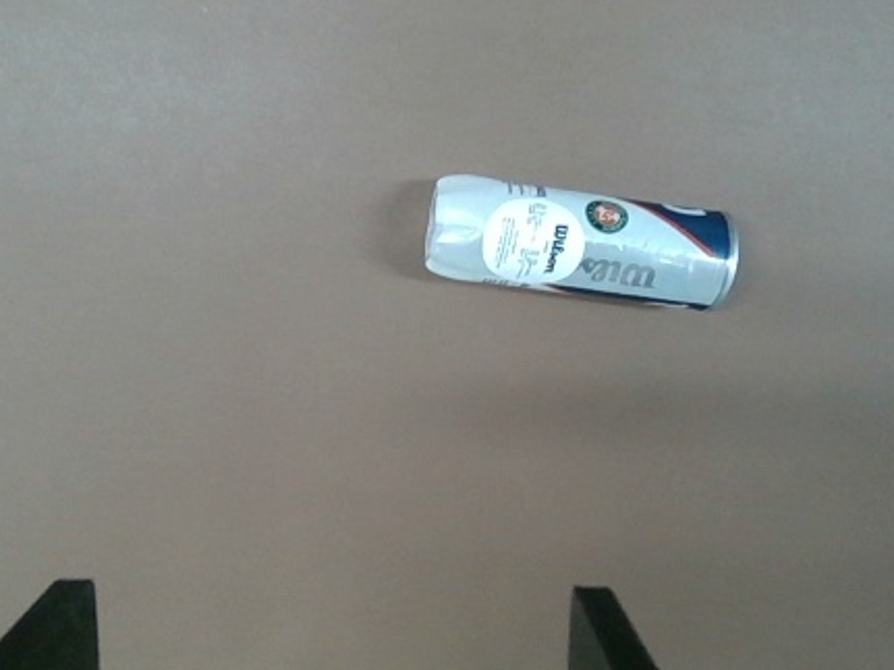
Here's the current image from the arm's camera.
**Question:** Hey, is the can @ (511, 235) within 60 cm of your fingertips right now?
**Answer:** Yep.

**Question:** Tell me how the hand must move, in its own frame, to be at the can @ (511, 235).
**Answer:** Right: 9.5 cm; up: 9.1 cm; forward: 39.6 cm.

